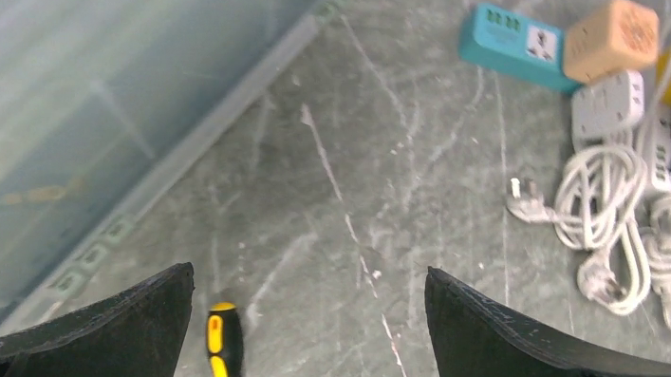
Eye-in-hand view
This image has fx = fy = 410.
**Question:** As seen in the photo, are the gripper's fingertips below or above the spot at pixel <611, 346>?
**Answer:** Above.

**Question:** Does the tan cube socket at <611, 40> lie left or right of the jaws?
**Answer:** Right.

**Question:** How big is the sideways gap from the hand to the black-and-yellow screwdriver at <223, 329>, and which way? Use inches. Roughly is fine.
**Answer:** 3 in left.

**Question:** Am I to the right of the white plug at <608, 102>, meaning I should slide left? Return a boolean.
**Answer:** False

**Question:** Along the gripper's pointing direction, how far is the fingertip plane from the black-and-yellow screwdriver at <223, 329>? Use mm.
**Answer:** 60 mm.

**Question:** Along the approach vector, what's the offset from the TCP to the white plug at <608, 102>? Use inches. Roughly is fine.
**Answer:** 10 in.

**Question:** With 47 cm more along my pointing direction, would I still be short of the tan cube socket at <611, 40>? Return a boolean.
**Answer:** False

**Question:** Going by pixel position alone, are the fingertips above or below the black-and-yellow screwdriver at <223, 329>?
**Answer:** Above.

